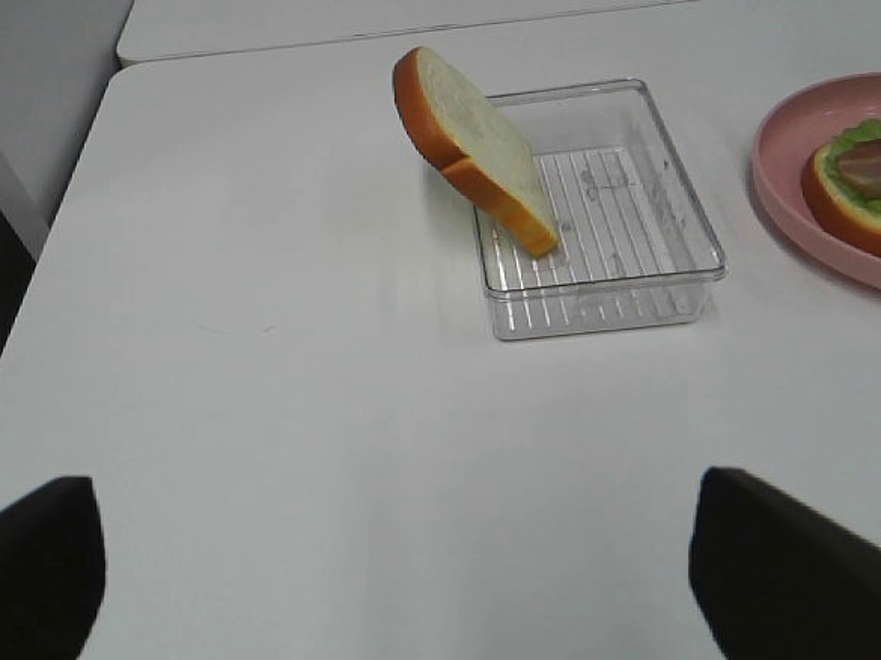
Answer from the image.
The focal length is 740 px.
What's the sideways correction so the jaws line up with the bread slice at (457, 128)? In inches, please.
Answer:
Right 1.6 inches
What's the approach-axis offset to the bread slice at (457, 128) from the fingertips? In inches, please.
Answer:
13.5 inches
